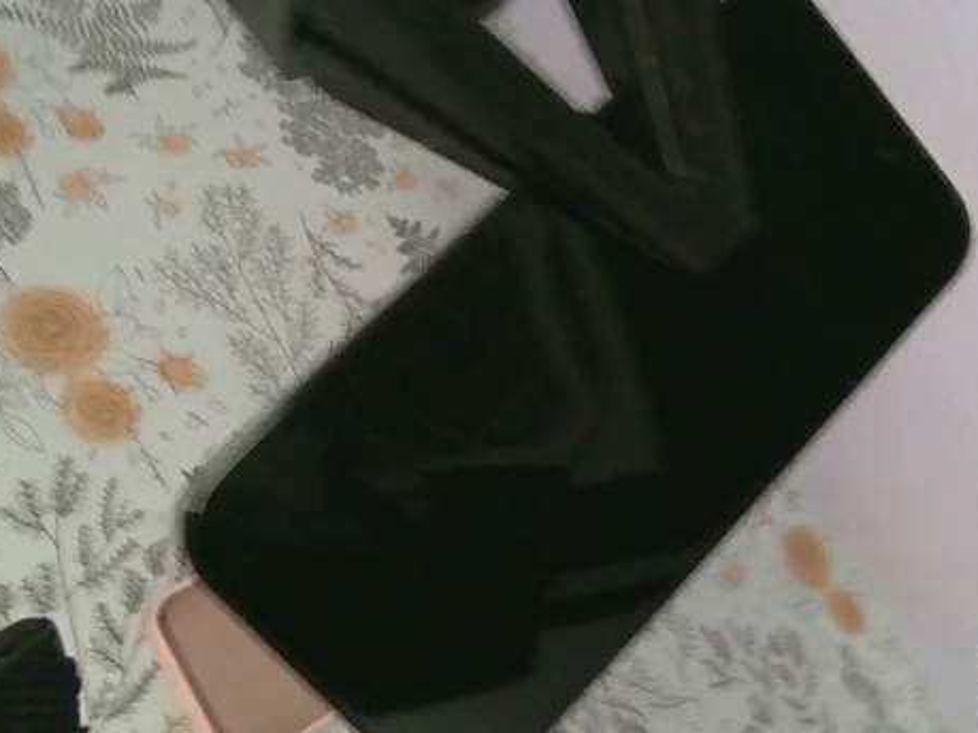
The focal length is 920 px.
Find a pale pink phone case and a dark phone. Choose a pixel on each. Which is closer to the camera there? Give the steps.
Pale pink phone case: pixel (254, 708), depth ≈ 35.2 cm
Dark phone: pixel (506, 469), depth ≈ 14.5 cm
Depths: 14.5 < 35.2
Closer: dark phone
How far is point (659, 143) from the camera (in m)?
0.156
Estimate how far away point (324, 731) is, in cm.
36.4
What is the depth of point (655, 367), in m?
0.153
